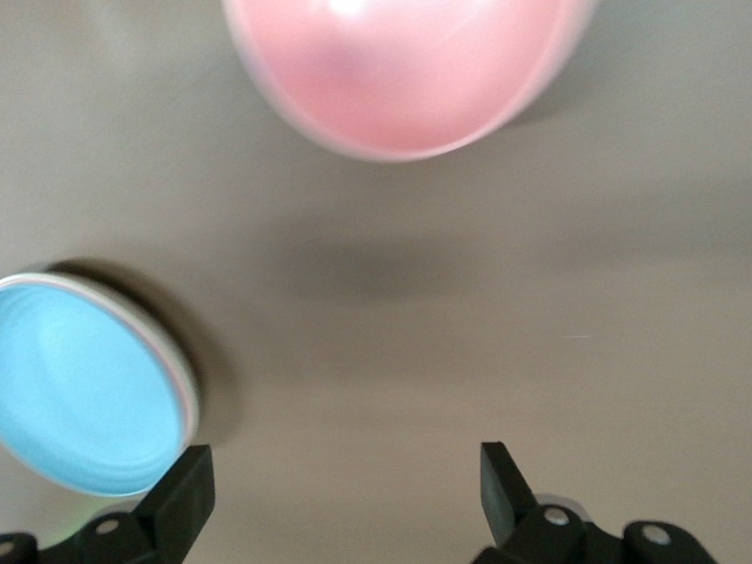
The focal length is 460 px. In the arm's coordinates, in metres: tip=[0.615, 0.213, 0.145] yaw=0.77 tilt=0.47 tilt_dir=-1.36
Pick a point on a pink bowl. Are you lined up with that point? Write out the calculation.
Pink bowl: at (380, 79)
Spot straight below the gripper: (419, 268)
Error right in the image ≈ -0.021 m
Error up in the image ≈ 0.111 m
Image right, in the arm's axes = (cos(yaw), sin(yaw)) = (cos(0.77), sin(0.77)) = (0.718, 0.696)
Image up, in the arm's axes = (-sin(yaw), cos(yaw)) = (-0.696, 0.718)
Move = error right · image right + error up · image up = -0.021 · (0.718, 0.696) + 0.111 · (-0.696, 0.718) = (-0.092, 0.065) m
New position = tip + move = (0.615, 0.213) + (-0.092, 0.065) = (0.523, 0.278) m
Distance to move = √((-0.092)² + 0.065²) = 0.113 m
Lined up (within 0.02 m)? 0.113 ≥ 0.02, so no
